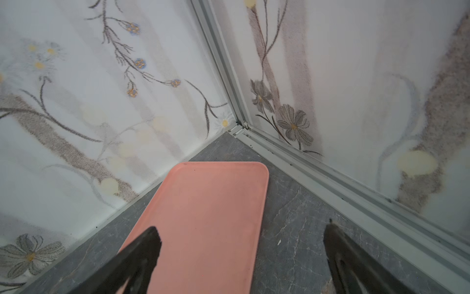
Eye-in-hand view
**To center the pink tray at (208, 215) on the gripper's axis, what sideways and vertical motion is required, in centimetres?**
left: 6.1 / down: 18.0

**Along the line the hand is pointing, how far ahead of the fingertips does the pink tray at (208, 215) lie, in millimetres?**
167

